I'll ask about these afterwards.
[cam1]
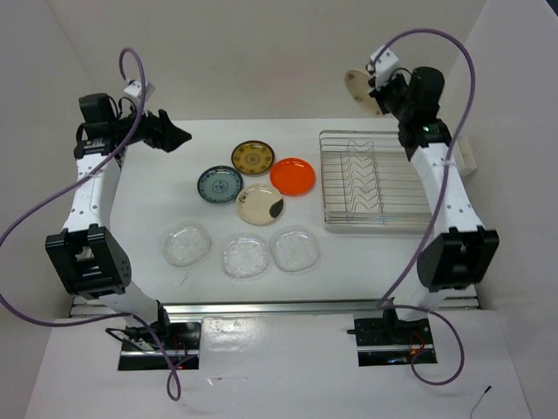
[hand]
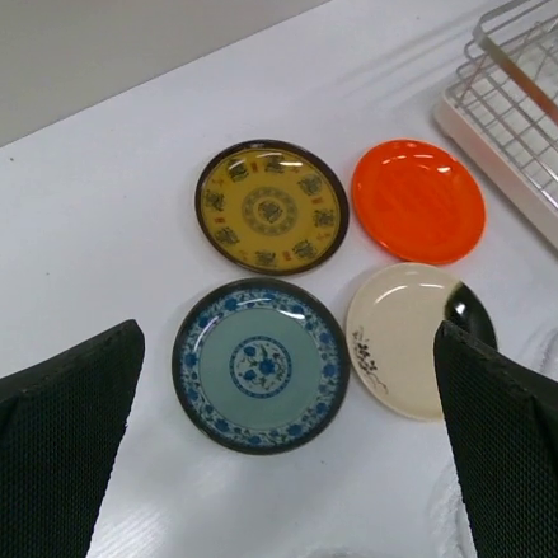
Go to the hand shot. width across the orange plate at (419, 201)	0.15 m.
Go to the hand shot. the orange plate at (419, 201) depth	0.53 m.
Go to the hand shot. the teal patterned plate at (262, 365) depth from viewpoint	0.43 m.
